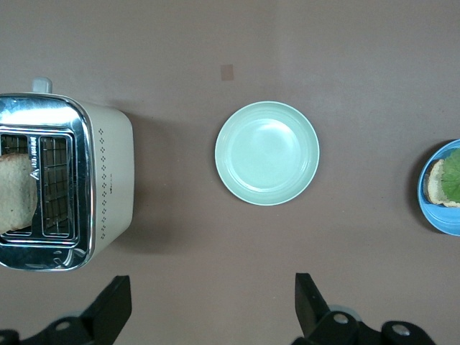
(1) Determine which of the toaster and the top bread slice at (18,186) is closer to the gripper's fingertips and name it.
Solution: toaster
(2) To end up at the plate at (267,146), should the top bread slice be nudged left or right?
Solution: right
(3) Against the toaster, is the plate at (267,146) farther from or nearer to the camera? Reply farther or closer.
Solution: farther
